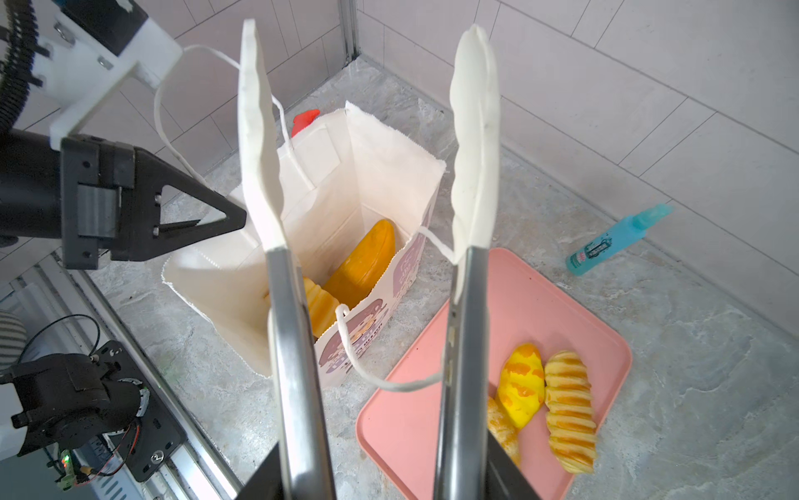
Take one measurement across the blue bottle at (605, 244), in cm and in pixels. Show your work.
True span ≈ 16.6 cm
Endpoints: (567, 268), (669, 206)
Apparent span = √((669 − 567)² + (268 − 206)²) = 119 px
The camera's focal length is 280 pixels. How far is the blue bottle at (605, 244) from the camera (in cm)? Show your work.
Distance = focal length × true span / apparent span = 280 × 16.6 / 119 = 39.1 cm
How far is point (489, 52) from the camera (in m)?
0.086
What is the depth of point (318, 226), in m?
0.338
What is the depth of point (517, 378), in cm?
40.0
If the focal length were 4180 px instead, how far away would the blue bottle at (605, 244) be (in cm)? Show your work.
Distance = focal length × true span / apparent span = 4180 × 16.6 / 119 = 583.1 cm
